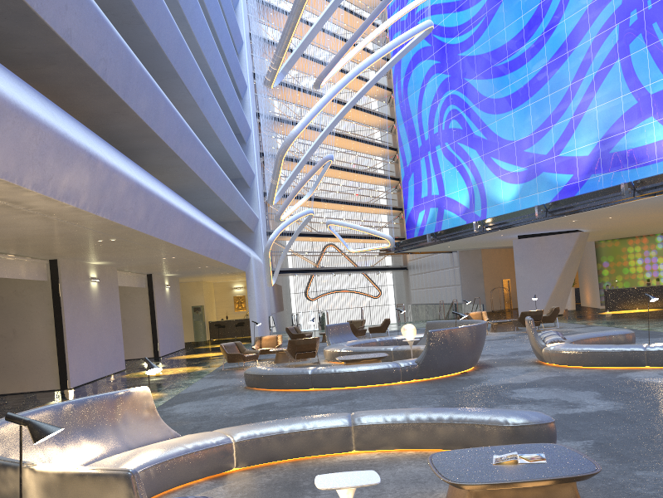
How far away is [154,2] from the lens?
57.8ft

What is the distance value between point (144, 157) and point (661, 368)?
643 inches

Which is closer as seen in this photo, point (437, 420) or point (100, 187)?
point (437, 420)

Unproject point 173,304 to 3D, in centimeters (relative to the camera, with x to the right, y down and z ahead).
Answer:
(-723, 252, 3329)

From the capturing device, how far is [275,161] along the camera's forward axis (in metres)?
28.2

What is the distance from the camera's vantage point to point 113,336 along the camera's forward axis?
23277mm

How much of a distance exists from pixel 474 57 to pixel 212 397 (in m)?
26.9

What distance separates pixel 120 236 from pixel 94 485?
40.4 ft

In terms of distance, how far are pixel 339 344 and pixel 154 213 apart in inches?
308

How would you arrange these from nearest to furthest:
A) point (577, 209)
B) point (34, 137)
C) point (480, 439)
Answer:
1. point (480, 439)
2. point (34, 137)
3. point (577, 209)

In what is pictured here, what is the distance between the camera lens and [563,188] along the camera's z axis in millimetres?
30428

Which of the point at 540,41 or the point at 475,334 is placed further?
the point at 540,41

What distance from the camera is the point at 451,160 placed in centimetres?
3929

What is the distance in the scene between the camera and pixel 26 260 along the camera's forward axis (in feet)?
58.0

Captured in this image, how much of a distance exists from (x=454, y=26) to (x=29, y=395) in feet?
94.0

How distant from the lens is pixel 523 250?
3695cm

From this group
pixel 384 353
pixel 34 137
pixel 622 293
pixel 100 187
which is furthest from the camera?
pixel 622 293

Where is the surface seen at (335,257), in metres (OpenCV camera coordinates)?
(0.30, 0.66, 54.59)

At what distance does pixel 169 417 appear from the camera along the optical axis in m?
12.1

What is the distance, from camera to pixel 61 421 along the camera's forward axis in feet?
22.4

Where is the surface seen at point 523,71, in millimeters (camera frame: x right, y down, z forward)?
(8287, -7634, 32740)

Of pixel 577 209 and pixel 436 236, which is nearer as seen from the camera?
pixel 577 209

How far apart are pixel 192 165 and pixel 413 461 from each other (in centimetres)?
1607
